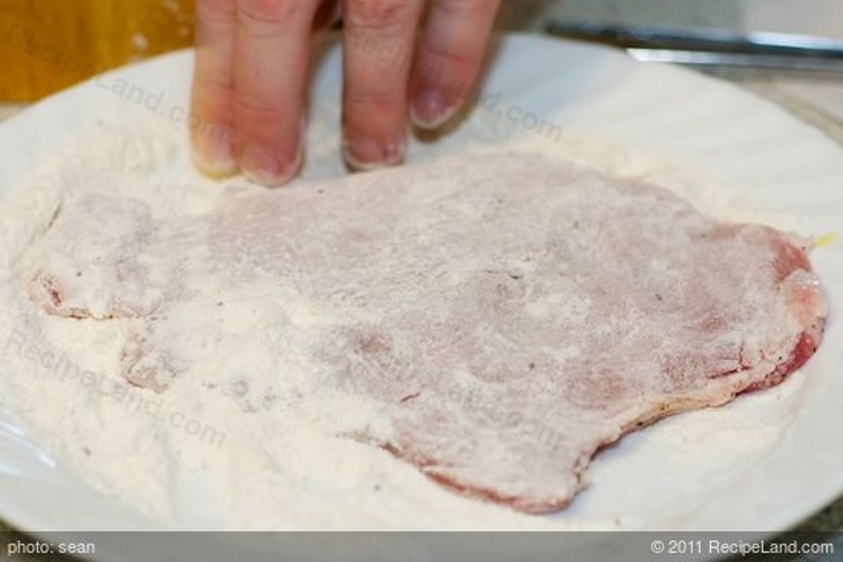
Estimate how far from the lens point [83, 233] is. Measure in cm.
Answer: ~38 cm
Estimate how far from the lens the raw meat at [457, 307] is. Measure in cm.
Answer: ~36 cm
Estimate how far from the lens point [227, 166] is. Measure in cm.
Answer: ~42 cm
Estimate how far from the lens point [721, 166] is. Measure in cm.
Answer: ~43 cm
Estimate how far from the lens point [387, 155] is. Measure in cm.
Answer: ~42 cm
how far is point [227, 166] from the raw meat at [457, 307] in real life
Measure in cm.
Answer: ~9 cm
